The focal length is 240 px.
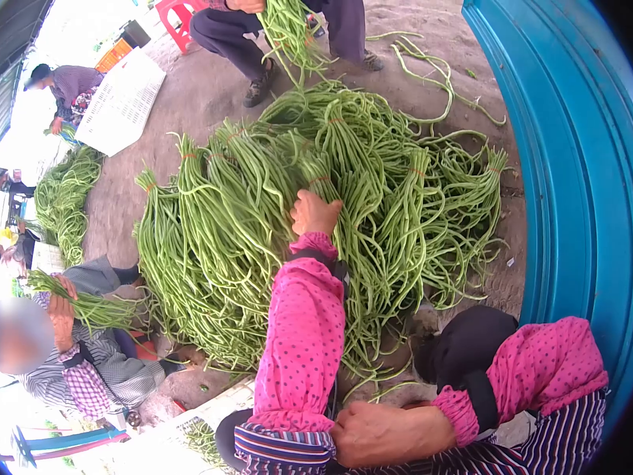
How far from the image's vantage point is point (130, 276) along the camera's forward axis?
748 millimetres

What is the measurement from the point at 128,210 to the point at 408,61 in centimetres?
149.7

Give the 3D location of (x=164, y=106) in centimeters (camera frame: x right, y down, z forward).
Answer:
(-83.1, -73.4, 101.4)

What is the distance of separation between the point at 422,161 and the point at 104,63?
284.8 cm

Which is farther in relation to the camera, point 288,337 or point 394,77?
point 394,77

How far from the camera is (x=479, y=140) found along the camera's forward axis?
62.5 centimetres

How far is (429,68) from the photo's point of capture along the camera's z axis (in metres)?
0.72

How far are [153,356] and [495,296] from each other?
50.34 inches

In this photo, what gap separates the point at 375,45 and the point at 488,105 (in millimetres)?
545

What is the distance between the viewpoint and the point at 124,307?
581 millimetres

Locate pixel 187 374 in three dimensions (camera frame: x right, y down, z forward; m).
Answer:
(-0.474, 0.529, 0.721)

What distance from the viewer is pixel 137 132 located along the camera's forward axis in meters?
0.98

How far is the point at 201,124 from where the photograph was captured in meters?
0.92

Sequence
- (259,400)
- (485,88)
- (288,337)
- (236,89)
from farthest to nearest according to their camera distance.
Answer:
(236,89), (485,88), (288,337), (259,400)

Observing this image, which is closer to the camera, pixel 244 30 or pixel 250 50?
pixel 244 30

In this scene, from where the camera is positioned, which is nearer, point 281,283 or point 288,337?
point 288,337

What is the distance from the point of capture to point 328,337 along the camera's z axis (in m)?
0.28

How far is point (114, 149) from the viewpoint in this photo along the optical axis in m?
1.02

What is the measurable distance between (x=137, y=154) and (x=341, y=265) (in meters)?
1.29

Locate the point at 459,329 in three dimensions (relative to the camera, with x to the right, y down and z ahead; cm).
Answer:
(17.8, 11.3, 24.8)

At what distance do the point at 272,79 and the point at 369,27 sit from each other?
0.57 metres

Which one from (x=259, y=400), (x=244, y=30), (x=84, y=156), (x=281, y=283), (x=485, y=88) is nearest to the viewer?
(x=259, y=400)

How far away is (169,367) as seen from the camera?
2.081ft
